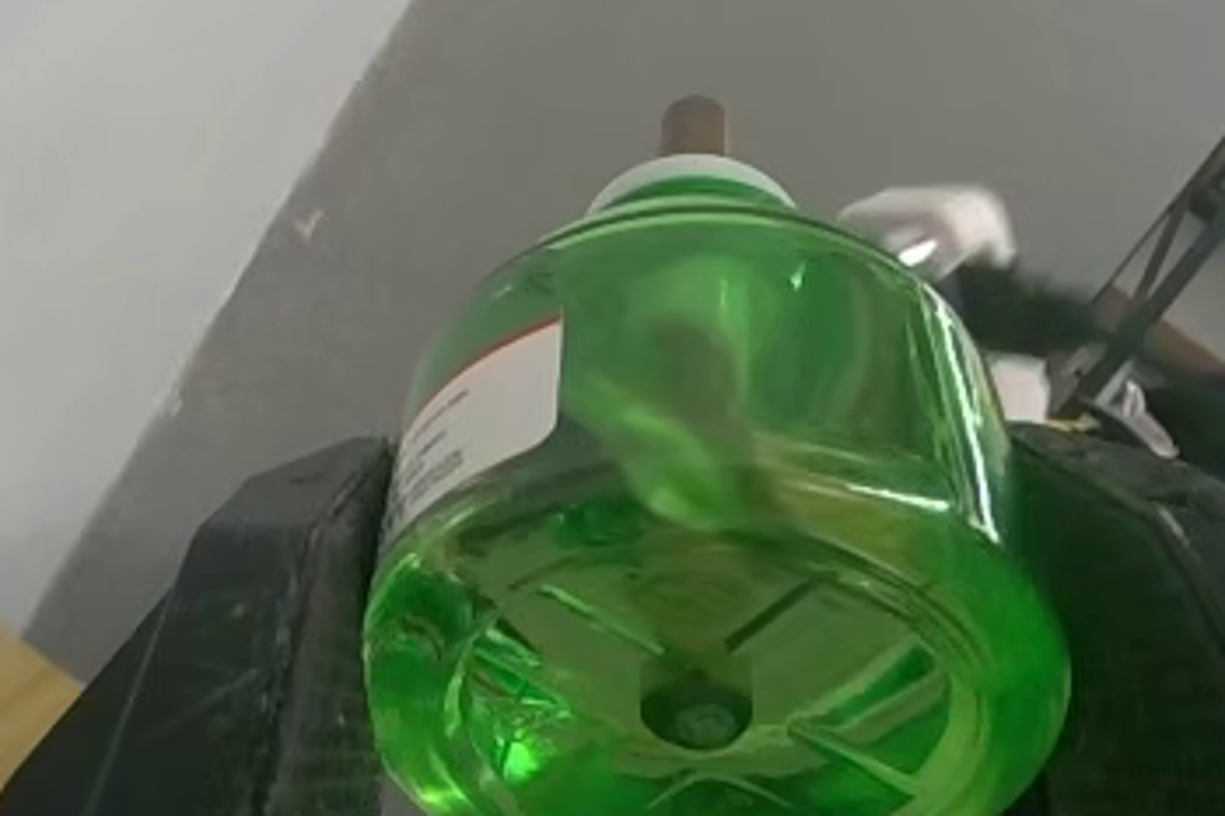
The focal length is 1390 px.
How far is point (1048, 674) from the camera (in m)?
0.08
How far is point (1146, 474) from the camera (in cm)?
8.2
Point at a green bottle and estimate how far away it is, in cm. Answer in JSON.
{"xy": [712, 639], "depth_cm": 8.4}
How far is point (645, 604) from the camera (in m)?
0.08
